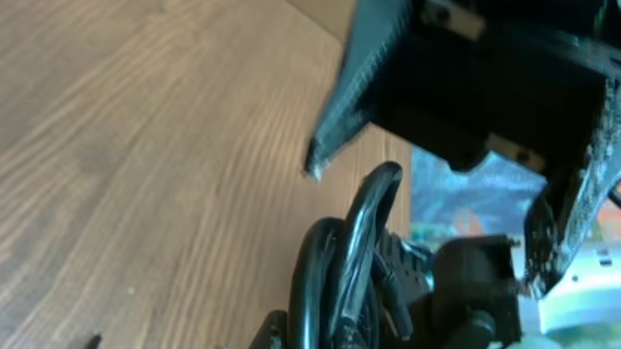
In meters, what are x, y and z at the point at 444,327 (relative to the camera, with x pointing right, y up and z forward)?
(0.108, -0.123, 0.388)

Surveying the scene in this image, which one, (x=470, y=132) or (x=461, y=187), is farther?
(x=461, y=187)

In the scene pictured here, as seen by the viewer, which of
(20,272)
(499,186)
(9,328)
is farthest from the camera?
(499,186)

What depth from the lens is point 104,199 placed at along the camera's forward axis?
41.3 centimetres

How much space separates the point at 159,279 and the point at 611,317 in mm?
359

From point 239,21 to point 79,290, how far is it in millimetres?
475

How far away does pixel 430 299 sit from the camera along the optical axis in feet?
1.393

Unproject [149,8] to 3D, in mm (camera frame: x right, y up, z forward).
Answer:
(-201, 208, 602)

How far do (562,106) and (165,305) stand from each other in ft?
1.060

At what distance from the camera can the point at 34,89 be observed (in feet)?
1.427

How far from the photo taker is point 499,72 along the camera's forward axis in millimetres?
191

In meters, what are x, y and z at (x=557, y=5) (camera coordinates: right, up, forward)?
(0.095, 0.065, 0.181)

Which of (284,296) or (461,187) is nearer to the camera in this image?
(284,296)

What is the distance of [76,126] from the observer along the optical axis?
1.438 ft

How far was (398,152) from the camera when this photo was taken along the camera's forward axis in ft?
2.527

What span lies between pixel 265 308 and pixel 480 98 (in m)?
0.306

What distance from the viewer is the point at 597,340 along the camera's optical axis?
1316 mm

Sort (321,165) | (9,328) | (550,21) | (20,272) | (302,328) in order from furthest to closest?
(20,272), (9,328), (550,21), (321,165), (302,328)

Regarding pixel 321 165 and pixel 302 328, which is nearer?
pixel 302 328

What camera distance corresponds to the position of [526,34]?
0.597ft

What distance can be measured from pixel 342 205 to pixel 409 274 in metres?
0.116

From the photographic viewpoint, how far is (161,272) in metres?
0.404

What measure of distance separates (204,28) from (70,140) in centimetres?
28.5
